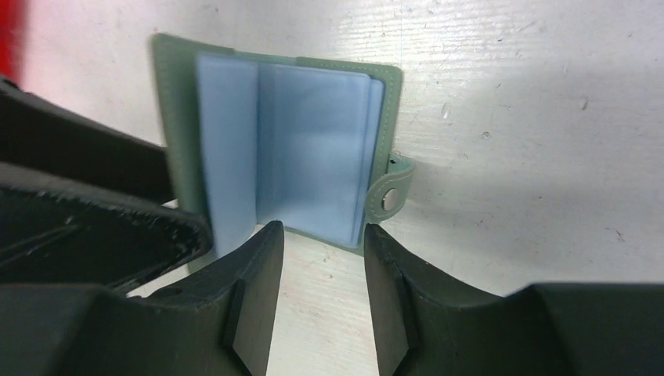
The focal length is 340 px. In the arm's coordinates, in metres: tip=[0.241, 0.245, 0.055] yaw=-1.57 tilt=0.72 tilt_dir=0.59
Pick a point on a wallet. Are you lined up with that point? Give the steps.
Wallet: pixel (279, 121)
Where the gripper would land if lowered vertically: (357, 200)
Offset right in the image ≈ -0.046 m
Offset up in the image ≈ 0.040 m
Image right, in the arm's axes = (cos(yaw), sin(yaw)) = (cos(-1.57), sin(-1.57)) = (0.001, -1.000)
Image up, in the arm's axes = (-sin(yaw), cos(yaw)) = (1.000, 0.001)
Move = offset right × image right + offset up × image up = -0.046 × (0.001, -1.000) + 0.040 × (1.000, 0.001) = (0.040, 0.046) m
New position = tip + move = (0.241, 0.245) + (0.040, 0.046) = (0.281, 0.291) m
Distance to move = √(0.040² + 0.046²) = 0.061 m
Lined up (within 0.02 m)? 0.061 ≥ 0.02, so no
